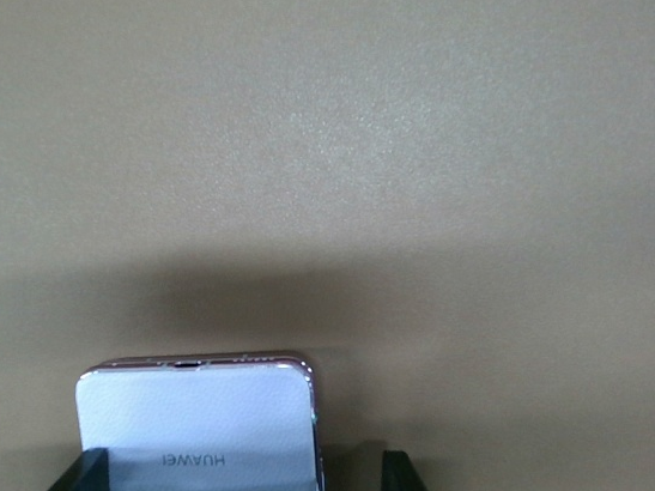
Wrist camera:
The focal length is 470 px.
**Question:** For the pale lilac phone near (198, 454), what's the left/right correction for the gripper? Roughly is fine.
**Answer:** 13 millimeters to the left

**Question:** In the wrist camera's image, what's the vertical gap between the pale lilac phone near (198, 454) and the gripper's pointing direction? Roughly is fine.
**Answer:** 13 millimeters up

